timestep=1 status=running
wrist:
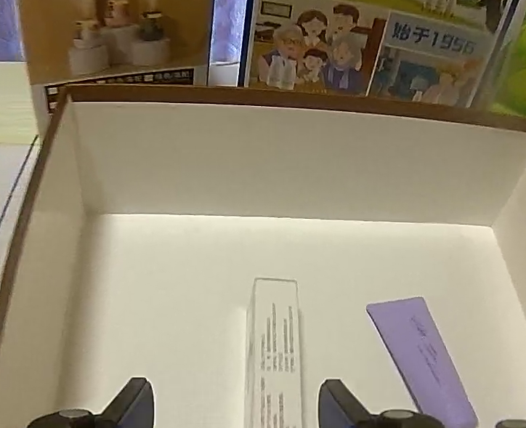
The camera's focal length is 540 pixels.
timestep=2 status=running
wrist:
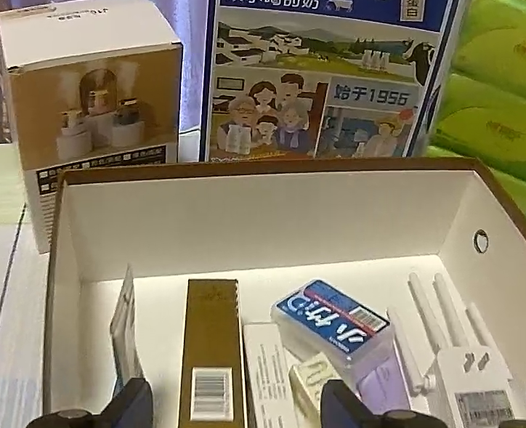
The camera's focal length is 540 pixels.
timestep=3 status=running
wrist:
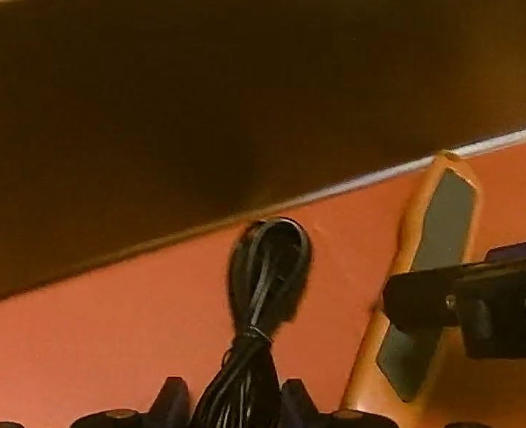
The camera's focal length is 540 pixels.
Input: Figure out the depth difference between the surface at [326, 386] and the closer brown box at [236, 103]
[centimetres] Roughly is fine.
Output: 3 cm
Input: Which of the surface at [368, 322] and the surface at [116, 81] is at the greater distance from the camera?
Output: the surface at [368, 322]
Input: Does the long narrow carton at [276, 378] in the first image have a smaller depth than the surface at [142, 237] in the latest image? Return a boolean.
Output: false
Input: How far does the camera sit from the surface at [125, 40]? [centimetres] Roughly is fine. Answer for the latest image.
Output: 11 cm
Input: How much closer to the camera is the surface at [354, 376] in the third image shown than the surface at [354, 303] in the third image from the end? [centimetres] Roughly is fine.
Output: 19 cm
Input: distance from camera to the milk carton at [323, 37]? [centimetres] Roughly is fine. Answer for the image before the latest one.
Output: 47 cm
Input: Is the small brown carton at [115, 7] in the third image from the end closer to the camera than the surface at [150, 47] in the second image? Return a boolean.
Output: true
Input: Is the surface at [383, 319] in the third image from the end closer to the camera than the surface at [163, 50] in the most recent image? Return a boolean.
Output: false
